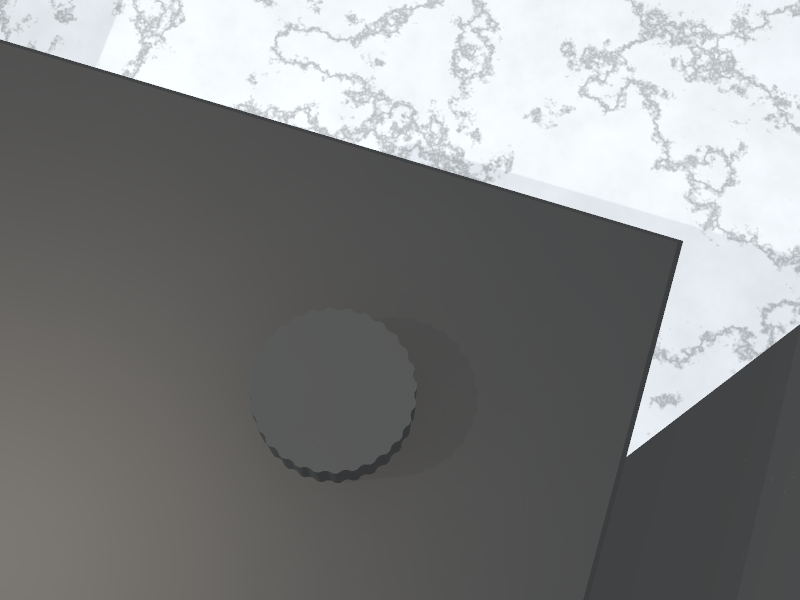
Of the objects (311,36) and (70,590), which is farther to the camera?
(311,36)

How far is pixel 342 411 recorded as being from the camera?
0.414m

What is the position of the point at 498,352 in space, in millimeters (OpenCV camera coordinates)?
(34, 18, 445)

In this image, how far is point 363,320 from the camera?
42.2 centimetres

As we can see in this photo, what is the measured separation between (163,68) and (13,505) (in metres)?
0.938

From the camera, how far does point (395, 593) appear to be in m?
0.424

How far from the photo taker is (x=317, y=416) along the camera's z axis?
414 millimetres

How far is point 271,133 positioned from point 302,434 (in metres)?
0.117

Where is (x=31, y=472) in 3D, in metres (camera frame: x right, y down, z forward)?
(-0.123, 0.058, 0.432)

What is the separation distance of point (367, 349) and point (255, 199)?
3.01 inches

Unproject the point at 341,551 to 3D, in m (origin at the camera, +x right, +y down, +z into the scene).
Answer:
(-0.019, 0.083, 0.427)

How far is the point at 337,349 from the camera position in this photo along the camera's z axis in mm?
420

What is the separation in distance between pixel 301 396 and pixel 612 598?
0.438 m

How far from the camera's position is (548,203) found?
46.0 cm

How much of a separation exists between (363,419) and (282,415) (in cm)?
2.6

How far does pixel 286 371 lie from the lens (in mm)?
417

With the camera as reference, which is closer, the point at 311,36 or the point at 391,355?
the point at 391,355

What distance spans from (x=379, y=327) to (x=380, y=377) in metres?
0.017

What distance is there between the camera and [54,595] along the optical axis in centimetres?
42.2

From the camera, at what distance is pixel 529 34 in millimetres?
1325
